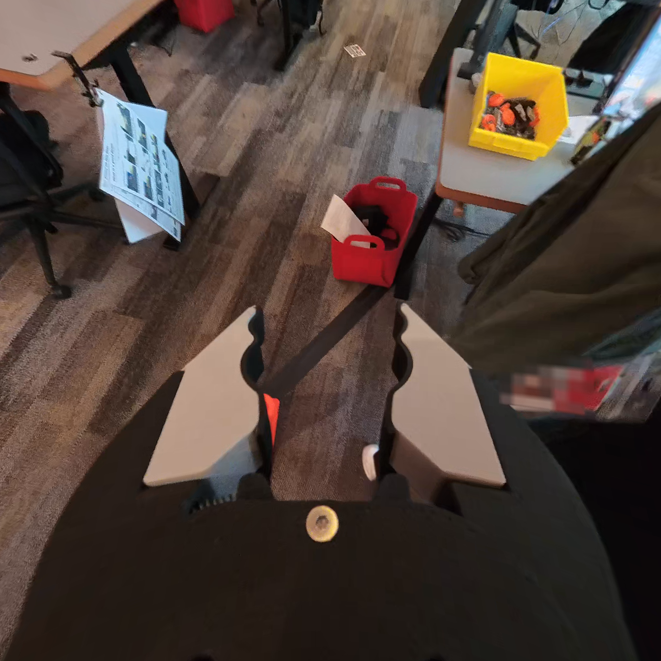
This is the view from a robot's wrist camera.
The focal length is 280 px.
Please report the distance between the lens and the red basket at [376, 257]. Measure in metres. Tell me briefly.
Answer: Close to 1.23 m.
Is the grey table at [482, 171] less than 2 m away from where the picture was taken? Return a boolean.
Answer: True
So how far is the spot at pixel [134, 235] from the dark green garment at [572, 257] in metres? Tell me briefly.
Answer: About 1.31 m.
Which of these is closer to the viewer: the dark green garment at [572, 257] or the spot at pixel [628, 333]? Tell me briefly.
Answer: Should be the spot at pixel [628, 333].
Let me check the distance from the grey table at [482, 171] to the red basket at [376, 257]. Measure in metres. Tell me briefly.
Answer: Just about 0.53 m.
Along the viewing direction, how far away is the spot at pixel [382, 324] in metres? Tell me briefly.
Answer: 1.34 m, roughly.
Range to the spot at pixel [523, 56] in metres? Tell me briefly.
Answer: I'd say 2.45 m.
